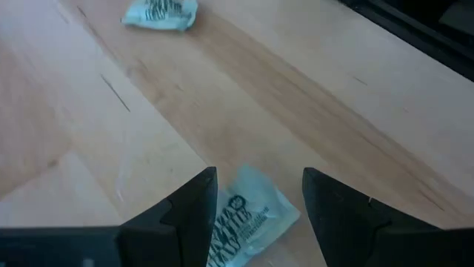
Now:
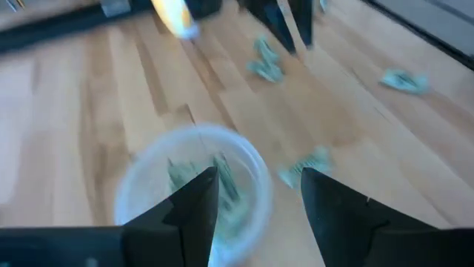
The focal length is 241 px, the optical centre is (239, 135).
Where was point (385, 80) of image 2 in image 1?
[127, 17]
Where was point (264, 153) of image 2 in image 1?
out of view
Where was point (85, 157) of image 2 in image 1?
out of view
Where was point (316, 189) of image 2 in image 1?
on the gripper
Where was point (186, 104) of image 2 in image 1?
out of view
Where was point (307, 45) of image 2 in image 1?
out of view
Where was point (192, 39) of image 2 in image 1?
out of view
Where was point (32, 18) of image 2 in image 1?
out of view
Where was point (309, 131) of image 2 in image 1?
out of view
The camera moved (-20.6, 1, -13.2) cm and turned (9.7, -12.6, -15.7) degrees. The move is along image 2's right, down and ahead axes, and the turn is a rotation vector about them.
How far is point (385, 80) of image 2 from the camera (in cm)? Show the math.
Same point in image 1: (127, 17)
Lens distortion: small
With the camera's turn undone = (127, 17) rotated by (-9.7, 12.6, 15.7) degrees = (217, 53)
Parallax in x = 217 − 385 = -168 px
Pixels from centre = 217 − 239 = -22 px
Depth = (focal length × move right − pixels from centre × move ahead) ÷ parallax = (241 × (-20.6) − (-22) × (-13.2)) ÷ (-168) = (-4964.6 − 290.4) ÷ (-168) = -5255 ÷ (-168) = 31.3 cm
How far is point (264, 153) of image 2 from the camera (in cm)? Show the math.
Same point in image 1: out of view, so can't triangulate
Depth ≈ 27.2 cm
